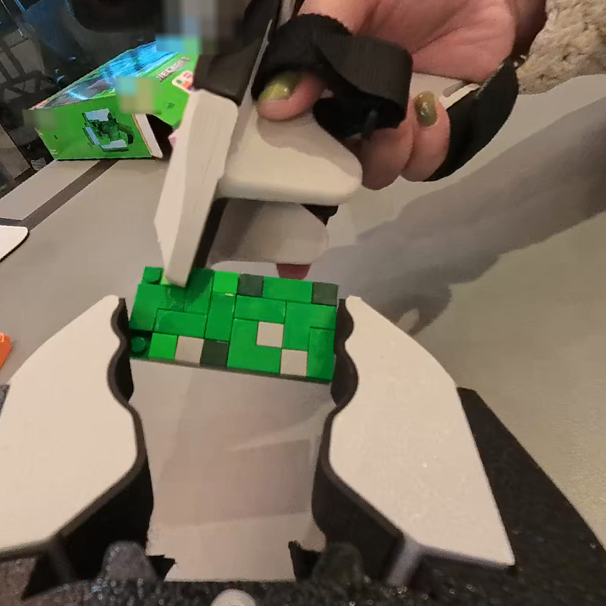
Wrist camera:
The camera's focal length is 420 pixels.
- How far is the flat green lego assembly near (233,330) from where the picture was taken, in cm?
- 12.8 centimetres
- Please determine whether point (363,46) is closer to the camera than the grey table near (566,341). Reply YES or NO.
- YES
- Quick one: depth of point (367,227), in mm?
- 282 millimetres
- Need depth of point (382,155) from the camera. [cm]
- 16.8 centimetres
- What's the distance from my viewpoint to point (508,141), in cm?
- 31.1 centimetres
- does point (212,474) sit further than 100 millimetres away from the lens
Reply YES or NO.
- YES
